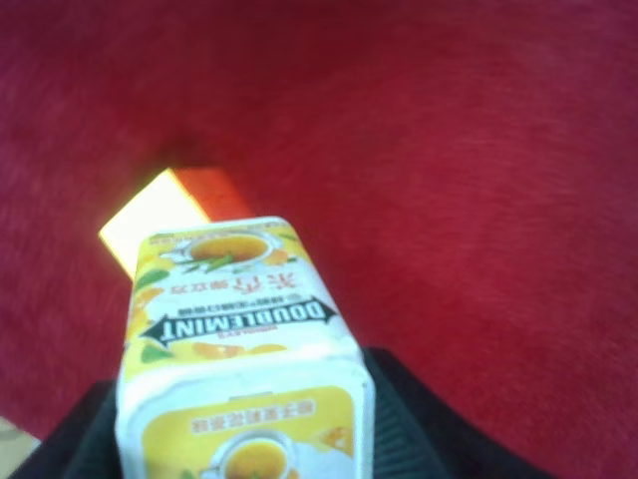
the spot at (487, 194) / the spot at (425, 127) distance (inches):
1.9
camera range to the spot at (198, 130) (inches):
14.3
depth reading for the spot at (487, 194) (inches):
12.6
the spot at (425, 127) vs the spot at (137, 171) closest:
spot at (425, 127)
the spot at (209, 147) ↔ the spot at (522, 353) distance (inches):
8.3
